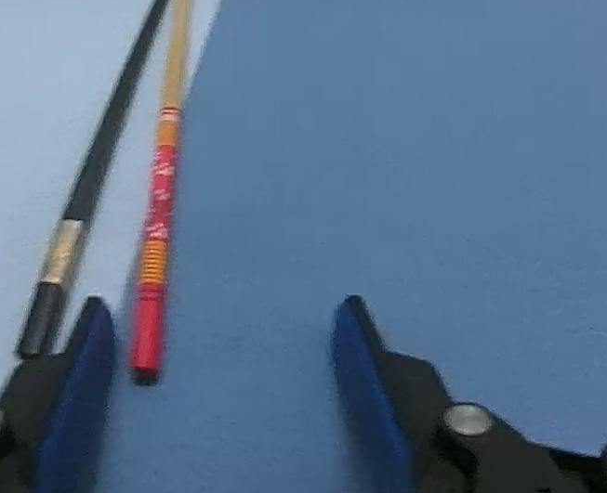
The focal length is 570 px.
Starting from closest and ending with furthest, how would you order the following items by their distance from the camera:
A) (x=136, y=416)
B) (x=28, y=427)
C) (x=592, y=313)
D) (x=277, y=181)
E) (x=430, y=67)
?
(x=28, y=427) < (x=136, y=416) < (x=592, y=313) < (x=277, y=181) < (x=430, y=67)

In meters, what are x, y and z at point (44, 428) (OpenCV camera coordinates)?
(-0.037, 0.028, 0.075)

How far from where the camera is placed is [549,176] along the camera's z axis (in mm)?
173

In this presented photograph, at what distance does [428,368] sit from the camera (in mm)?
95

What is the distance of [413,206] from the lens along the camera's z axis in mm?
160

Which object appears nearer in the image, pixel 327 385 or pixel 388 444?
pixel 388 444

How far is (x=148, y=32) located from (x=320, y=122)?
0.084 meters

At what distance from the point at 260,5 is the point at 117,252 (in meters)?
0.142

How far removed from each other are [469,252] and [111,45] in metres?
0.153

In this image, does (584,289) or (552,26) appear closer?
(584,289)

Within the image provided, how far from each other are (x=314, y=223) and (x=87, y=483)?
0.288 feet

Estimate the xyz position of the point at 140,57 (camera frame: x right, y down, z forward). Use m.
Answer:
(-0.059, -0.069, 0.195)

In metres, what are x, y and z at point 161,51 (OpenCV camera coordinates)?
(-0.053, -0.074, 0.202)

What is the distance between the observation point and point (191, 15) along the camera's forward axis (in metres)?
0.221

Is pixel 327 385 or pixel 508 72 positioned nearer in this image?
pixel 327 385

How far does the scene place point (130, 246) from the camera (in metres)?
0.143

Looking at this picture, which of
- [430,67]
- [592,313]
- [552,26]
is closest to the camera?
[592,313]

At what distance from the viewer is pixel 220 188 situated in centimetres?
15.9

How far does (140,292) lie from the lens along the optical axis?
129mm

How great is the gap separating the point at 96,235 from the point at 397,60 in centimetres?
13.1

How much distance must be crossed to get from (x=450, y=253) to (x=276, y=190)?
5.1cm

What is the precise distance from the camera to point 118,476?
105 mm

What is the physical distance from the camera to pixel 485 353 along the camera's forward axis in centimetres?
13.2
